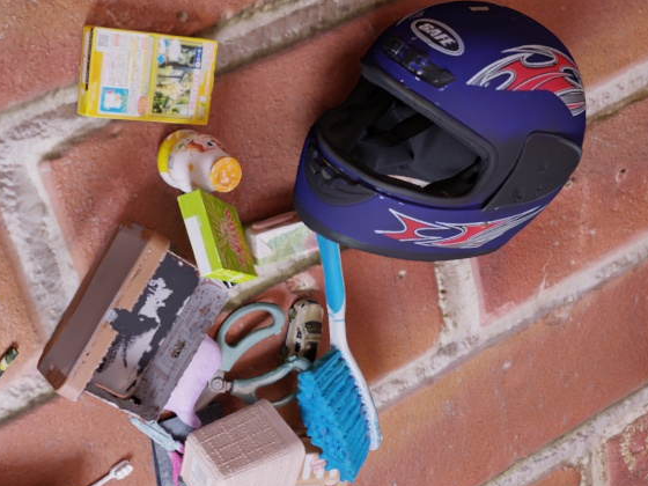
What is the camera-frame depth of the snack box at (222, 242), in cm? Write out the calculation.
Opposite edges: (202, 190), (231, 283)
Actual size across the view ≈ 10.3 cm
Apparent size = √((231 - 202)² + (283 - 190)²) = 97 px
Focal length ≈ 1060 px
Distance = focal length × actual size / apparent size = 1060 × 10.3 / 97 = 112.6 cm
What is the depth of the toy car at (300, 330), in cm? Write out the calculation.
Opposite edges: (302, 296), (290, 361)
Actual size across the view ≈ 8.0 cm
Apparent size = √((302 - 290)² + (361 - 296)²) = 66 px
Distance = focal length × actual size / apparent size = 1060 × 8.0 / 66 = 128.5 cm
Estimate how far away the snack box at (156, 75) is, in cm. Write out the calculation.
Opposite edges: (80, 71), (213, 84)
Actual size across the view ≈ 13.6 cm
Apparent size = √((213 - 80)² + (84 - 71)²) = 134 px
Distance = focal length × actual size / apparent size = 1060 × 13.6 / 134 = 107.6 cm
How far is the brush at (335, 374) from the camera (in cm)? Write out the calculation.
Opposite edges: (316, 236), (365, 459)
Actual size across the view ≈ 26.2 cm
Apparent size = √((365 - 316)² + (459 - 236)²) = 228 px
Distance = focal length × actual size / apparent size = 1060 × 26.2 / 228 = 121.8 cm
